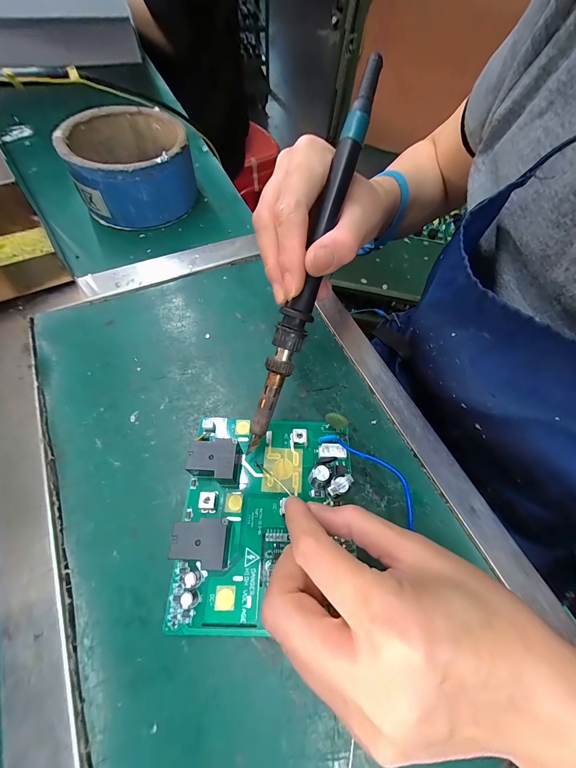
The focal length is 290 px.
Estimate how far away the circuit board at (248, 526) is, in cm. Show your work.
Edge pixels: (246, 419), (246, 635)
Real span ≈ 14.0 cm
Span in the image = 635 - 419 = 216 px
Distance from the camera = focal length · real span / span in the image = 290 · 14.0 / 216 = 18.8 cm
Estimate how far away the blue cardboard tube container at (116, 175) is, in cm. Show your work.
Edge pixels: (55, 149), (190, 150)
Real span ≈ 14.4 cm
Span in the image = √((190 - 55)² + (150 - 149)²) = 135 px
Distance from the camera = focal length · real span / span in the image = 290 · 14.4 / 135 = 30.9 cm
